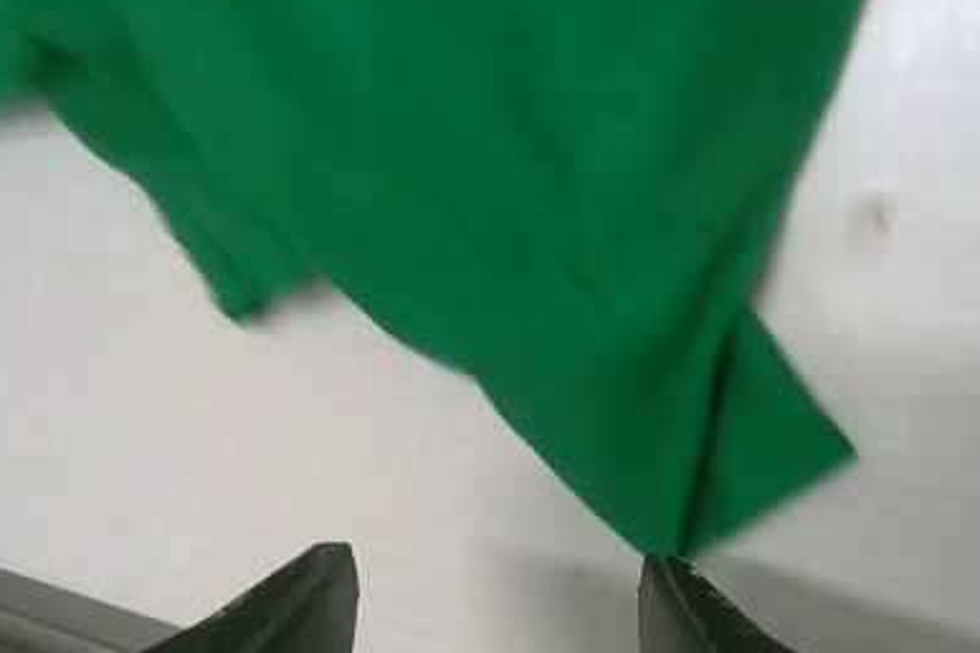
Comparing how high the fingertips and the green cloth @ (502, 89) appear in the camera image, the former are lower.
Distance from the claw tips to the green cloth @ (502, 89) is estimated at 7.8 centimeters.
